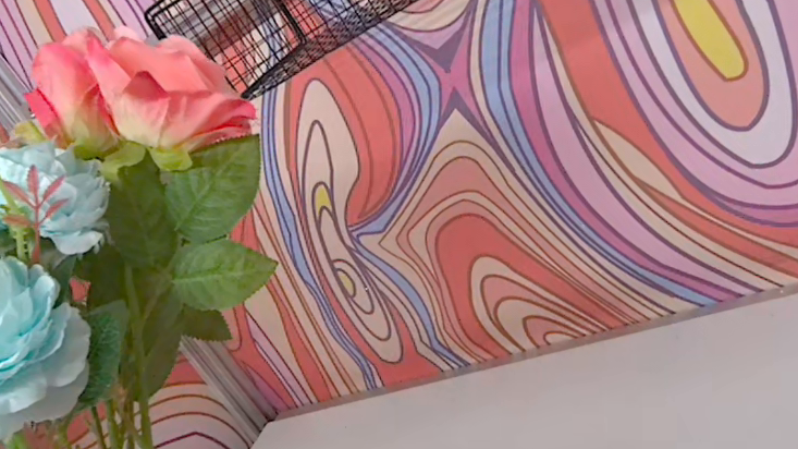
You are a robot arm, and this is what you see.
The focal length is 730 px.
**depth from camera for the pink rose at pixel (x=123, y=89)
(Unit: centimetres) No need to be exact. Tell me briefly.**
Looks like 34 cm.

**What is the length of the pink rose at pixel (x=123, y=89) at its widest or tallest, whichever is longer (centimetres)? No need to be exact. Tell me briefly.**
About 10 cm, I think.

